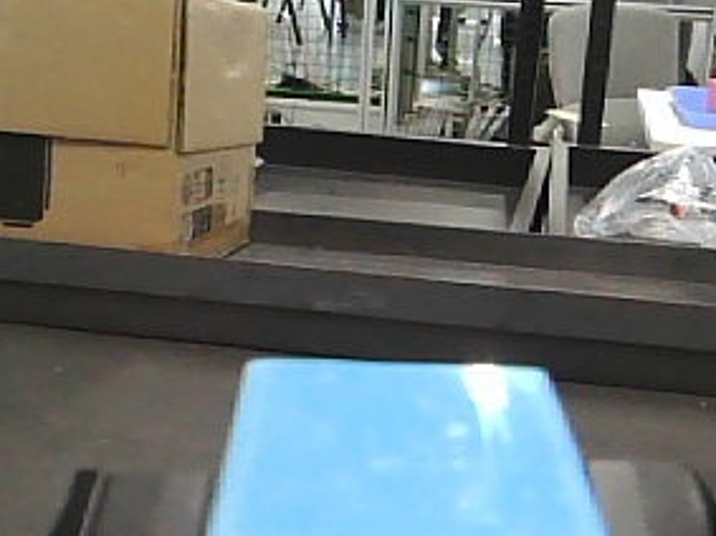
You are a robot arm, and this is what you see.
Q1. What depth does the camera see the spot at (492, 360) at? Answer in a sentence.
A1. The spot at (492, 360) appears at a camera distance of 976 millimeters.

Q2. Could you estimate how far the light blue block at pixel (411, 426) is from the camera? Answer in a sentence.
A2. The image puts the light blue block at pixel (411, 426) at a depth of 105 millimeters.

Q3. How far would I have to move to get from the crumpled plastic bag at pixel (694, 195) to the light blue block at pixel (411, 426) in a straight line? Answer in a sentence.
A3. As the crow flies, the crumpled plastic bag at pixel (694, 195) to the light blue block at pixel (411, 426) is 1536 millimeters.

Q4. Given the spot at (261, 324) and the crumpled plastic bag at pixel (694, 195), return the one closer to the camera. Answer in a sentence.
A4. Of the crumpled plastic bag at pixel (694, 195) and the spot at (261, 324), the one nearer the lens is the spot at (261, 324).

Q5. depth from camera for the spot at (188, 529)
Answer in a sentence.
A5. Along the camera's viewing axis, the spot at (188, 529) is 102 millimeters out.

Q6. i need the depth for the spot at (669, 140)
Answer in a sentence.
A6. The depth at the spot at (669, 140) is 1900 millimeters.

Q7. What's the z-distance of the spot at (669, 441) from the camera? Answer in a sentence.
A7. The estimated depth of the spot at (669, 441) from the camera is 889 millimeters.

